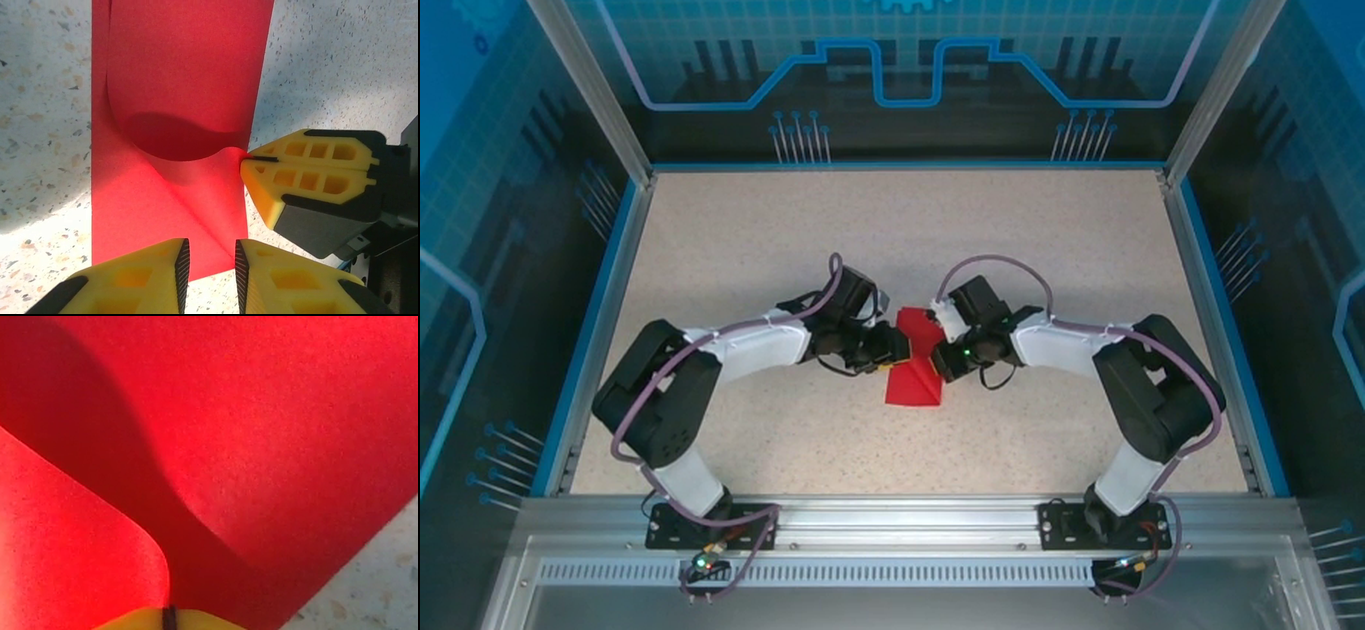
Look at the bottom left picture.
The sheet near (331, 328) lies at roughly 96 millimeters from the camera.
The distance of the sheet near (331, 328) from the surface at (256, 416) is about 21 millimeters.
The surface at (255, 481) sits 100 millimeters from the camera.
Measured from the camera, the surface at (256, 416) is 99 millimeters away.
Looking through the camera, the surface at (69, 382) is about 108 millimeters away.
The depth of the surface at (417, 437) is 94 millimeters.
